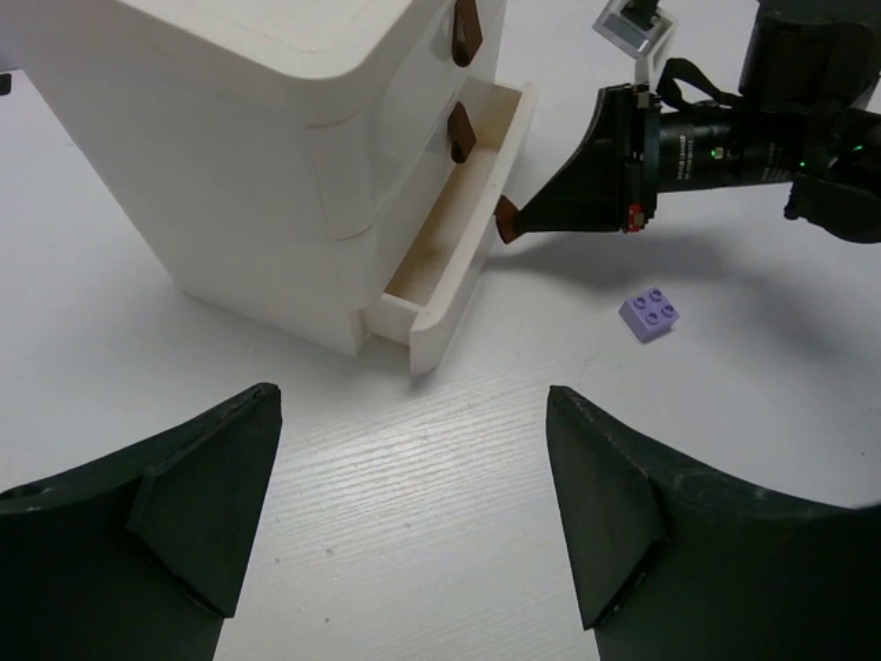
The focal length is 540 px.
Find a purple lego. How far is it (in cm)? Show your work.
Position in the image: (650, 316)
Edge pixels: (630, 328), (668, 300)
Span in pixels = √((668 - 630)² + (328 - 300)²) = 47 px
Real span ≈ 3.7 cm
Distance from the camera = focal length · real span / span in pixels = 540 · 3.7 / 47 = 42.5 cm
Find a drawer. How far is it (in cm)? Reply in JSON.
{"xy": [420, 309], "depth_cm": 36.2}
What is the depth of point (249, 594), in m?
0.35
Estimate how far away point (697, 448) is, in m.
0.40
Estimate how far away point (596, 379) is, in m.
0.42
